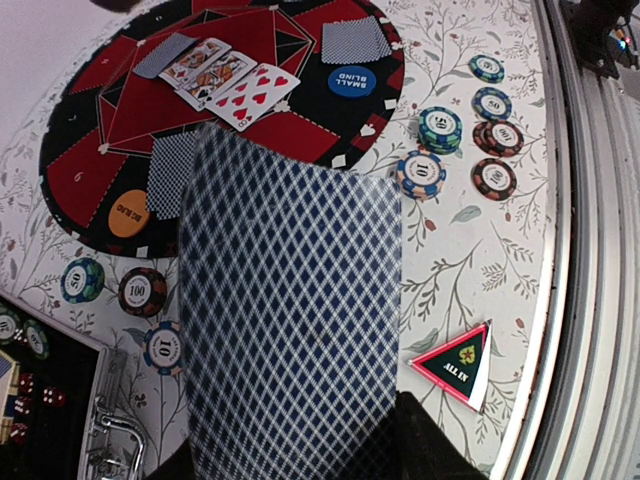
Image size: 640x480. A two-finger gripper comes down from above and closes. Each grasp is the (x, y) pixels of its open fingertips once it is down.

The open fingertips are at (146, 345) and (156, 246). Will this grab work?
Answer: Yes

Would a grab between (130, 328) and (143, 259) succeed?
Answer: Yes

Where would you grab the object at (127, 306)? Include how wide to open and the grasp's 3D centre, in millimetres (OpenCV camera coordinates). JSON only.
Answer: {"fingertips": [[132, 328], [160, 258]], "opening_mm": 62, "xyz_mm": [-139, 47, 250]}

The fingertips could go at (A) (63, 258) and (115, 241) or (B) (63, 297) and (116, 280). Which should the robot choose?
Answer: B

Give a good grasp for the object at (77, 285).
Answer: [[77, 317], [100, 251]]

